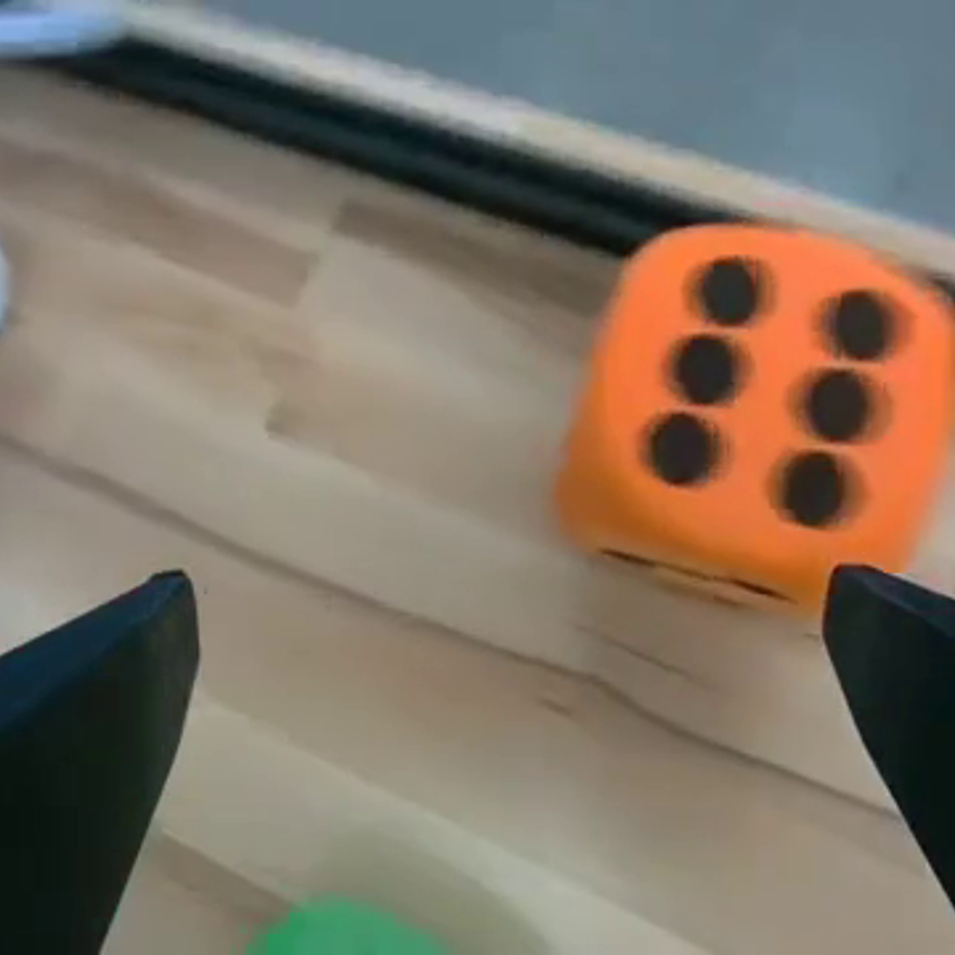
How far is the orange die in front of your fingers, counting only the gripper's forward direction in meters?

0.089 m

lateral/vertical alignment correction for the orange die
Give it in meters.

Right: 0.061 m and up: 0.011 m

